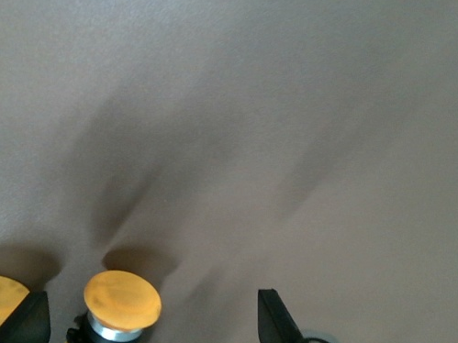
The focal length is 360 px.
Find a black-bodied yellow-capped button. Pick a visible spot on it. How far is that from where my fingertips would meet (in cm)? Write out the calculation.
Where the fingertips would meet: pixel (154, 296), depth ~ 16.4 cm
Black-bodied yellow-capped button: pixel (121, 299), depth ~ 16.5 cm
Forward = object depth - fingertip depth = 16.5 - 16.4 = 0.1 cm
Right of the fingertips ~ -1.5 cm
Down from the fingertips ~ 0.2 cm
Total distance = sqrt(forward**2 + right**2 + down**2) = sqrt(0.1**2 + (-1.5)**2 + 0.2**2) = 1.5 cm
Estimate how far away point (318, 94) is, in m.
0.181
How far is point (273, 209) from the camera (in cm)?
19.3
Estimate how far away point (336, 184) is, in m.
0.195
